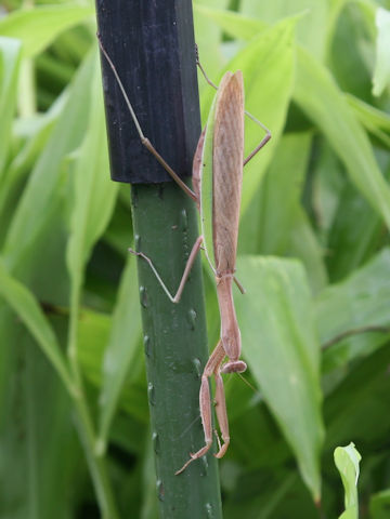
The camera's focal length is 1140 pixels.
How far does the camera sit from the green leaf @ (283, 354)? Close to 34.1 centimeters.
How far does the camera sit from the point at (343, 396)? Close to 40.4 centimeters.
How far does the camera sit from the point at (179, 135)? Close to 21.8 centimeters.
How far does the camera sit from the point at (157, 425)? Close to 23.0 centimeters.
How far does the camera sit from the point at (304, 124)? Close to 41.3 centimeters.
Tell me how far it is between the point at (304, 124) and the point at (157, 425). approx 20.6 centimeters
